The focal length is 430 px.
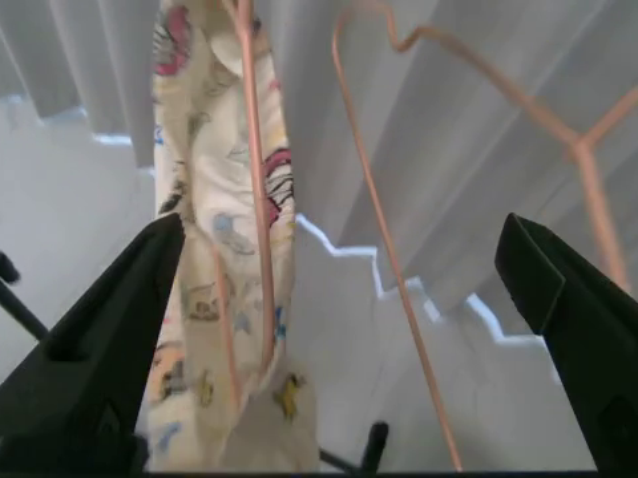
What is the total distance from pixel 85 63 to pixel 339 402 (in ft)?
3.499

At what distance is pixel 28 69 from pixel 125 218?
47.7 centimetres

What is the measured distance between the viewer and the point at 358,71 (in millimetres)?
827

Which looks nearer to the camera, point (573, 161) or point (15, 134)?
point (573, 161)

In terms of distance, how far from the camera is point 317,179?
1.102m

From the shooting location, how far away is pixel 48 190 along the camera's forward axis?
1.190 m

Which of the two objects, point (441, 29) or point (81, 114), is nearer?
point (441, 29)

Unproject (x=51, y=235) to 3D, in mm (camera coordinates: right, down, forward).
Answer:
(-713, -9, 1129)

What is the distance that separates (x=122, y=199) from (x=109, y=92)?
0.294m

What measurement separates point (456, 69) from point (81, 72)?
93.8cm

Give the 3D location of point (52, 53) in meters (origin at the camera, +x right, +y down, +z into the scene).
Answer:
(-0.705, -0.492, 1.118)

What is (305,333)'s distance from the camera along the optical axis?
111.8cm

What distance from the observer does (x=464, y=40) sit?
0.705m

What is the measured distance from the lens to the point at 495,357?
115.6cm

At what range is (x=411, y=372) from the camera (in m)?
1.110

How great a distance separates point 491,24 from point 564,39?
107 millimetres

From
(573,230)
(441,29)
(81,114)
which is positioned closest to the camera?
(441,29)

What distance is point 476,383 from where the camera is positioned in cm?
111.9

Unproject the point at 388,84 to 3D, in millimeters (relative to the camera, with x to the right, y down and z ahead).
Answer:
(134, -296, 824)

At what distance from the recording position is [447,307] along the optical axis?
115.2 centimetres

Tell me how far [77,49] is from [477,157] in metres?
0.981

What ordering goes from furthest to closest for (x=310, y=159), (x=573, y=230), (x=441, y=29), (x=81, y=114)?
(x=81, y=114) → (x=310, y=159) → (x=573, y=230) → (x=441, y=29)
